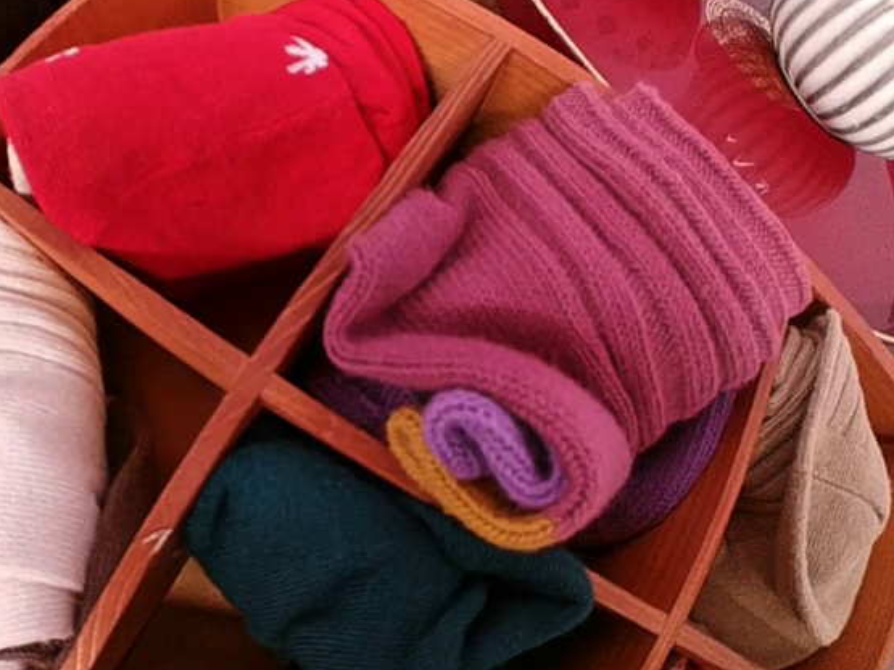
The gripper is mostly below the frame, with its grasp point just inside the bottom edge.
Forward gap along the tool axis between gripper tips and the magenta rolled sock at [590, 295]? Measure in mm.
15 mm

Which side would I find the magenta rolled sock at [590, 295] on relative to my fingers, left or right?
right

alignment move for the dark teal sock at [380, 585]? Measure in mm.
left by 3 mm / up by 29 mm

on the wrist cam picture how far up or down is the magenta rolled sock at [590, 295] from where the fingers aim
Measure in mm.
up by 66 mm

